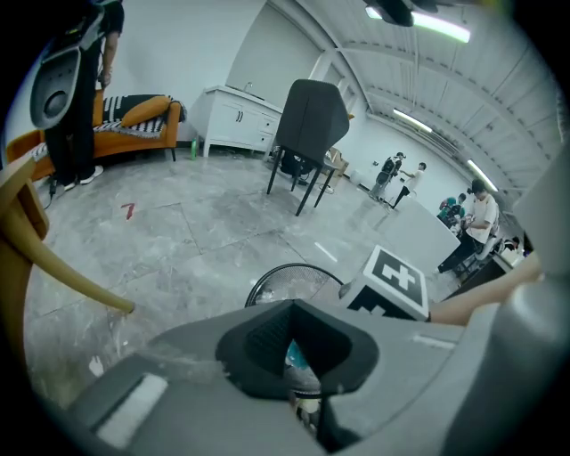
Prompt: Range to pixel (250, 148)?
Response: about 5.2 feet

Prompt: With pixel (170, 287) as zero, what's the depth of pixel (259, 228)?
Response: about 1.3 feet

Prompt: Distance from camera to pixel (335, 158): does it exceed 22 feet? Write 1 for yes and 0 for no.
Response: 0

Prompt: Depth to pixel (363, 210), please.
Response: about 6.3 feet

Prompt: What distance separates pixel (195, 313) from the camera?
Response: about 1.1 feet

